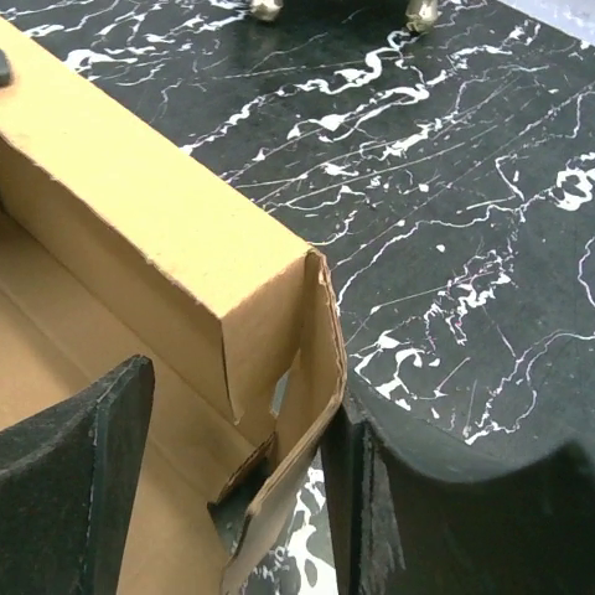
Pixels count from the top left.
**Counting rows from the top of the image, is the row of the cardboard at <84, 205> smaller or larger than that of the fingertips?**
smaller

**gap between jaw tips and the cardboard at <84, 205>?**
6 cm

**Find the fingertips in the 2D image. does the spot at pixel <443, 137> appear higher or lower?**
higher

